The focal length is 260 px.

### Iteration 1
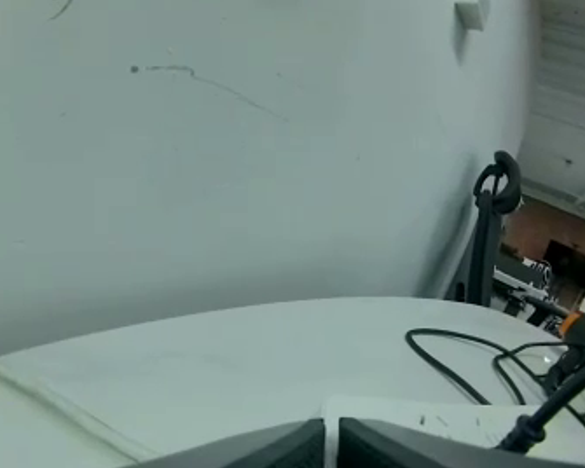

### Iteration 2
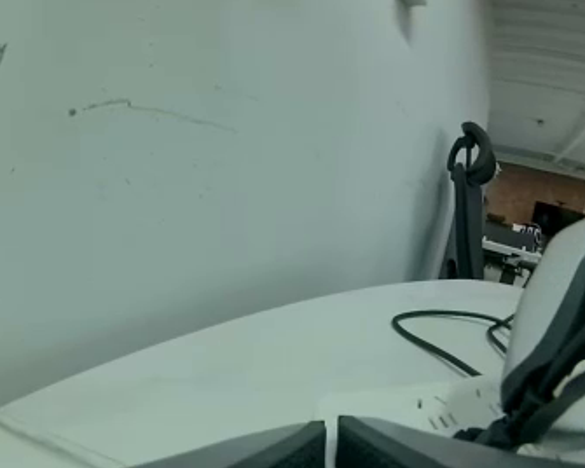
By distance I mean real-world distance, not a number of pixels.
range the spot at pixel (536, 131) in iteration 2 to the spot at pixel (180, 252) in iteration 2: 507.8 centimeters
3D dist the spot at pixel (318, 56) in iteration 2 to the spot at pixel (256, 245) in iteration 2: 25.2 centimeters
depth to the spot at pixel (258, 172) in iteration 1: 25.3 centimeters
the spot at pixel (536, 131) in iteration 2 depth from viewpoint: 308.0 centimeters
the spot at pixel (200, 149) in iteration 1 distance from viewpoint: 20.9 centimeters
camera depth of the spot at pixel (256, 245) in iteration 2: 30.0 centimeters
